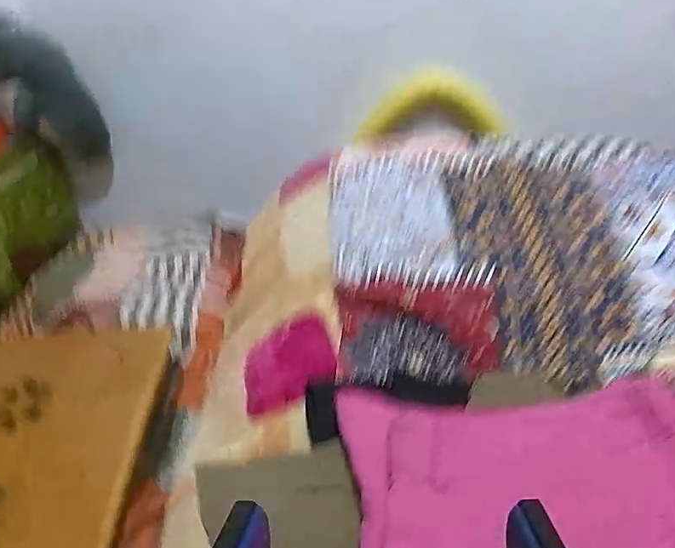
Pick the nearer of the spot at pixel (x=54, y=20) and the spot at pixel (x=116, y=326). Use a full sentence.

Comparing the spot at pixel (x=54, y=20) with the spot at pixel (x=116, y=326), the nearer to the camera is the spot at pixel (x=116, y=326).

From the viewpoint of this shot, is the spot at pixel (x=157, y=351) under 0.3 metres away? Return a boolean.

False

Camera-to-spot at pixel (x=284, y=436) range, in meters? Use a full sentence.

The spot at pixel (x=284, y=436) sits 0.382 metres from the camera.

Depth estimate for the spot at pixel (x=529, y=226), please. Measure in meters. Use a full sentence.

The spot at pixel (x=529, y=226) lies at roughly 0.526 metres from the camera.

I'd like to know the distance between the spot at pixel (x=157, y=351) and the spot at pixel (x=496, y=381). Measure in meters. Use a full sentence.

The distance of the spot at pixel (x=157, y=351) from the spot at pixel (x=496, y=381) is about 0.350 metres.

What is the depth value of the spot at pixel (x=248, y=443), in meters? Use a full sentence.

Looking through the camera, the spot at pixel (x=248, y=443) is about 0.392 metres away.

